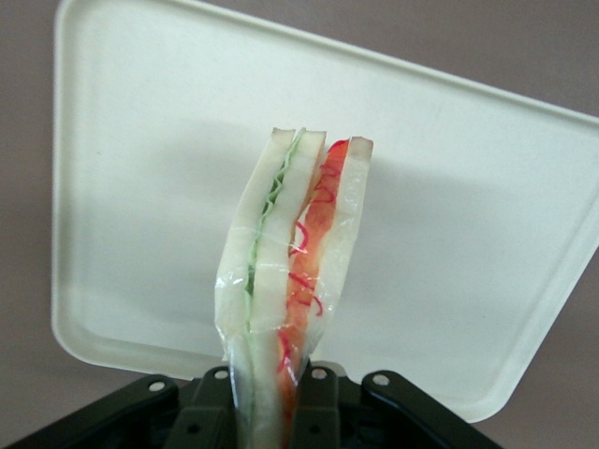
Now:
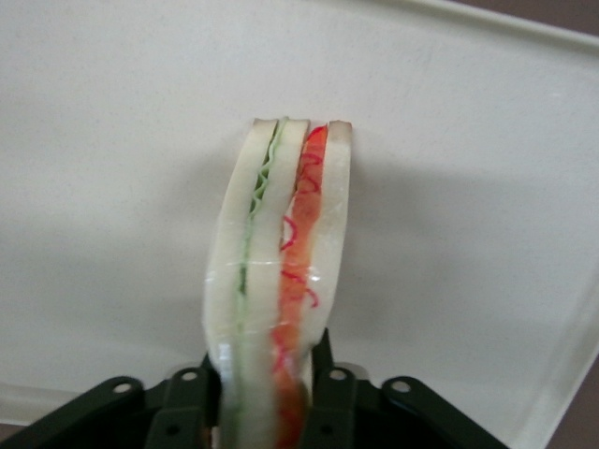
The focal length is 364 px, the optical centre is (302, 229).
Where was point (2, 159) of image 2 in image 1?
[120, 165]
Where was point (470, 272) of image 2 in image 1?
[459, 265]
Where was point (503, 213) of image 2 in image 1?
[485, 222]
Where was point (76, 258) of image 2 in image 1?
[164, 241]
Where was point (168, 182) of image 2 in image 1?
[242, 188]
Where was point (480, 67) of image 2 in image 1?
[475, 117]
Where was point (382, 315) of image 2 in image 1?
[391, 294]
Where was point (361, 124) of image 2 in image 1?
[387, 153]
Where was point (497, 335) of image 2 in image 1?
[476, 313]
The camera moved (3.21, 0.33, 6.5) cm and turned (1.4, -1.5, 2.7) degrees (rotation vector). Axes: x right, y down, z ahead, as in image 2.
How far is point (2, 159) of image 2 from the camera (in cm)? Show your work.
Match in image 1: (120, 165)
Lens distortion: small
Without the rotation = (120, 165) rotated by (-1.4, 1.5, -2.7) degrees = (130, 183)
Parallax in x = 130 - 2 = 128 px
Pixels from centre = 130 - 302 = -172 px
Depth = (focal length · move right - pixels from centre · move ahead) / parallax = (364 · 3.21 - (-172) · 6.5) / 128 = (1168.44 - (-1118)) / 128 = 2286.44 / 128 = 17.9 cm
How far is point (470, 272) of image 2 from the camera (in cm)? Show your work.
Match in image 1: (459, 265)
Lens distortion: small
Without the rotation = (459, 265) rotated by (-1.4, 1.5, -2.7) degrees = (473, 267)
Parallax in y = 267 - 272 = -5 px, too small to triangulate
Depth by eye ≈ 20.5 cm
